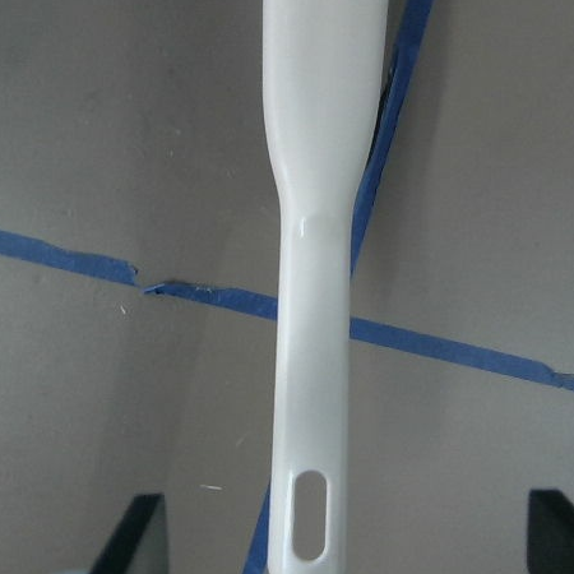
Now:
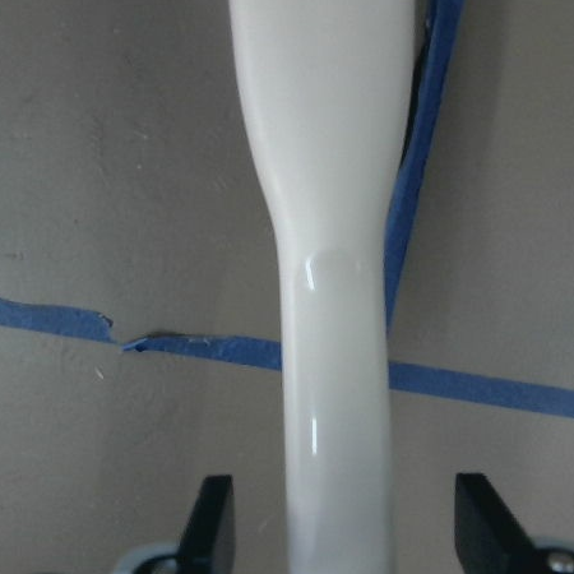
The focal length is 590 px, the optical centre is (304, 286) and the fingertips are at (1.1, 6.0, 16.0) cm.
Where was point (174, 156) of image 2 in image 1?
[198, 148]
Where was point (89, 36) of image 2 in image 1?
[144, 54]
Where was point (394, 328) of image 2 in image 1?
[353, 289]
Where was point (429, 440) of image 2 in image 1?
[372, 379]
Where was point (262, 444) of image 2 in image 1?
[244, 375]
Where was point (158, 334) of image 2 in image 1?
[173, 282]
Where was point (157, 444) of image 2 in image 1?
[162, 370]
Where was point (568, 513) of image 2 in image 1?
[472, 444]
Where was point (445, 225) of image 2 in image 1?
[394, 216]
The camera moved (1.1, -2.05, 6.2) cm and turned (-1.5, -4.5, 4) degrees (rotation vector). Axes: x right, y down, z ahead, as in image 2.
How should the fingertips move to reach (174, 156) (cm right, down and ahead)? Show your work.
Match in image 1: (198, 148)
Lens distortion: small
With the camera's turn undone = (198, 148) rotated by (1.5, 4.5, -4) degrees = (235, 139)
Parallax in x = 235 - 174 = 61 px
Pixels from centre = 235 - 304 = -69 px
Depth = (focal length * move right - pixels from centre * move ahead) / parallax = (590 * 1.1 - (-69) * 6.2) / 61 = (649 - (-427.8)) / 61 = 1076.8 / 61 = 17.7 cm
Right of the camera = (x - centre x) * depth / focal length = (174 - 304) * 17.7 / 590 = -3.9 cm
Down from the camera = (y - centre y) * depth / focal length = (156 - 286) * 17.7 / 590 = -3.9 cm
From the fingertips = (right, down, depth) - fingertips = (-3.9, -3.9, 17.7) - (1.1, 6.0, 16.0) = (-5.0, -9.9, 1.7) cm
Would closing now pinch that exact spot? no
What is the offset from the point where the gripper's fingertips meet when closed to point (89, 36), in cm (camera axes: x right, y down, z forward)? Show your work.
Match in image 1: (144, 54)
Lens distortion: small
With the camera's turn undone = (144, 54) rotated by (1.5, 4.5, -4) degrees = (175, 51)
Parallax in x = 175 - 89 = 86 px
Pixels from centre = 175 - 304 = -129 px
Depth = (focal length * move right - pixels from centre * move ahead) / parallax = (590 * 1.1 - (-129) * 6.2) / 86 = (649 - (-799.8)) / 86 = 1448.8 / 86 = 16.8 cm
Right of the camera = (x - centre x) * depth / focal length = (89 - 304) * 16.8 / 590 = -6.1 cm
Down from the camera = (y - centre y) * depth / focal length = (36 - 286) * 16.8 / 590 = -7.1 cm
From the fingertips = (right, down, depth) - fingertips = (-6.1, -7.1, 16.8) - (1.1, 6.0, 16.0) = (-7.2, -13.1, 0.8) cm
Would closing now pinch that exact spot? no
